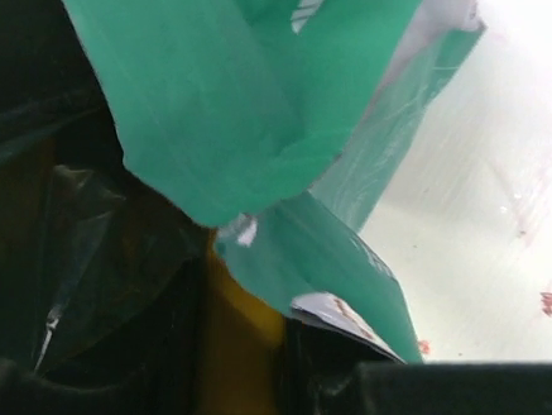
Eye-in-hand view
Depth of the point at 313,74 from the viewer?
(A) 51 mm
(B) 102 mm
(C) 144 mm
(D) 72 mm
B

Tell me how far into the scene the point at 512,349 sits, measured from the camera.
(A) 343 mm
(B) 697 mm
A

how far is the point at 142,90 from the point at 512,349 in real life
(A) 600 mm
(B) 342 mm
B

Depth check: is the point at 479,306 in front of the point at 142,90 from the camera's point of view?
(A) Yes
(B) No
B

What's the depth of the point at 402,179 in this frame?
(A) 374 mm
(B) 762 mm
A

How much distance lies between the point at 479,306 and the point at 313,74, point to point?
(A) 77 mm
(B) 39 mm
(C) 152 mm
(D) 301 mm
D

